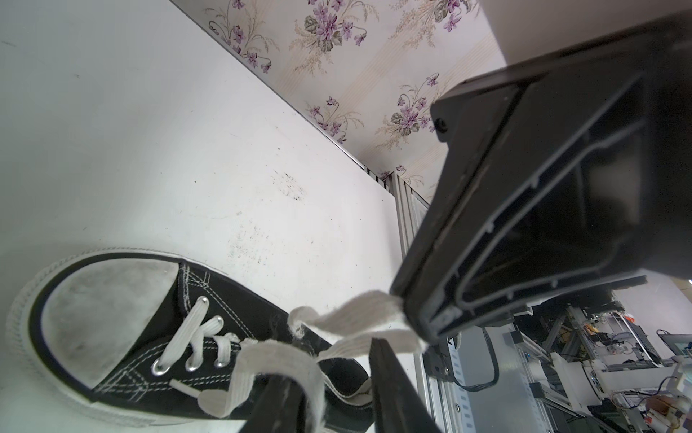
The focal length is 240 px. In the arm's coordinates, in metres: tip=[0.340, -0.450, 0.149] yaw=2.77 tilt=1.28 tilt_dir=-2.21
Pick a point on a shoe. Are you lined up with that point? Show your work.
Shoe: pixel (123, 320)
Going straight down, the gripper lands at: (232, 383)
Offset right in the image ~ -0.069 m
Offset up in the image ~ 0.019 m
Image right, in the arm's axes = (cos(yaw), sin(yaw)) = (cos(2.77), sin(2.77)) = (-0.932, 0.363)
Image up, in the arm's axes = (-sin(yaw), cos(yaw)) = (-0.363, -0.932)
Move = offset right * image right + offset up * image up = -0.069 * (-0.932, 0.363) + 0.019 * (-0.363, -0.932) = (0.057, -0.043) m
Goal = tip + move = (0.340, -0.450) + (0.057, -0.043) = (0.397, -0.493) m
Distance to move = sqrt(0.057**2 + (-0.043)**2) = 0.071 m
Lined up (within 0.02 m)? 0.071 >= 0.02, so no
